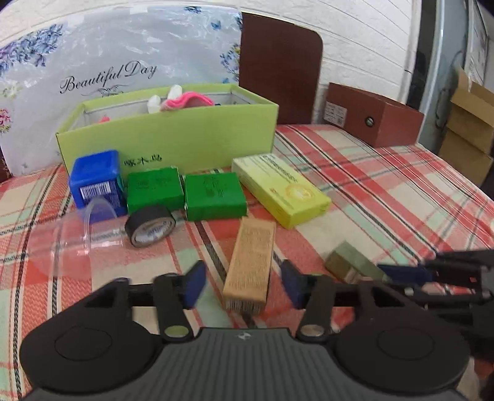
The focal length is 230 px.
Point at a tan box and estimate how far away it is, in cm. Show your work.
Position in the image: (251, 262)
Edges: (229, 262), (270, 269)
Size in the image = sqrt((270 - 229)^2 + (269 - 262)^2) = 42 px
Physical size ≈ 2.7 cm
Depth = focal length * physical size / size in the image = 230 * 2.7 / 42 = 14.8 cm
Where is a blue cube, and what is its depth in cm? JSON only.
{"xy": [96, 182], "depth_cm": 18.4}
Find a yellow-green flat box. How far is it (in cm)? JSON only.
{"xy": [281, 190], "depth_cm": 25.4}
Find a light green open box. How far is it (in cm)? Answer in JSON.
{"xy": [173, 139], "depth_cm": 25.2}
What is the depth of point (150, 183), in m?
0.240
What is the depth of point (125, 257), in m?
0.185
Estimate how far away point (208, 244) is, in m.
0.207
